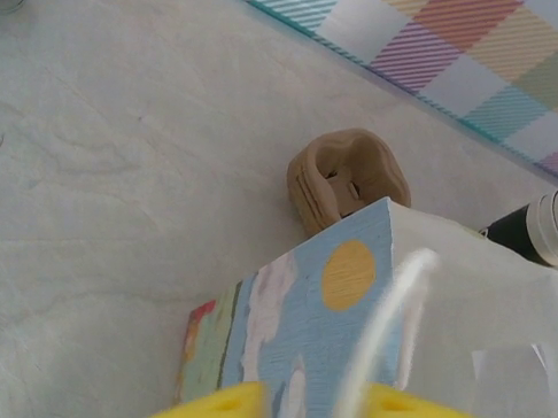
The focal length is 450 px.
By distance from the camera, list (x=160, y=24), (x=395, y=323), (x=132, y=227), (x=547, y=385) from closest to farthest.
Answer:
1. (x=395, y=323)
2. (x=547, y=385)
3. (x=132, y=227)
4. (x=160, y=24)

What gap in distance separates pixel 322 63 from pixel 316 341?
1.489 ft

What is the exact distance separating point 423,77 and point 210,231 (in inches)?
15.42

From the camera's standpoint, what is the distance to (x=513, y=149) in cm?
72.2

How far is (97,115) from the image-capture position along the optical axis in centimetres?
41.7

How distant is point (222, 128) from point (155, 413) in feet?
0.900

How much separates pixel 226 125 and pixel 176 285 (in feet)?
0.577

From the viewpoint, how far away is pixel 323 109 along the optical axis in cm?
54.3

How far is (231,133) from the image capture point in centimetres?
47.3

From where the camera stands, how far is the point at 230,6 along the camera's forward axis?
0.537 metres

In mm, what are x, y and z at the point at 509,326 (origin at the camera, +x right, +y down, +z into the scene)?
(112, 57, 210)

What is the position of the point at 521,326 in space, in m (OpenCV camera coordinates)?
(0.117, 0.057, 0.207)

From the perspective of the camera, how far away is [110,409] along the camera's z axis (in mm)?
337

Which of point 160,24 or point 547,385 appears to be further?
point 160,24

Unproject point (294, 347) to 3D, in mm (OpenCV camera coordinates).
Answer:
(7, 62, 197)

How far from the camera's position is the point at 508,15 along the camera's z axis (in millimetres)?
526

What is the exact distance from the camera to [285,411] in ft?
0.606

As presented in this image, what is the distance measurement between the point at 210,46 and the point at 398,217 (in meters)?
0.396

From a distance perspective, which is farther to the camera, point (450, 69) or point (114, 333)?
point (450, 69)

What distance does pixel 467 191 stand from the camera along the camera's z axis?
0.613m

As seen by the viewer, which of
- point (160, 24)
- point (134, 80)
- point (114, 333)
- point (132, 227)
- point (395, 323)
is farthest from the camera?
point (160, 24)

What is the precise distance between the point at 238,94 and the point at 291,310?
334 mm

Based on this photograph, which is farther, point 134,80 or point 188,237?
point 134,80
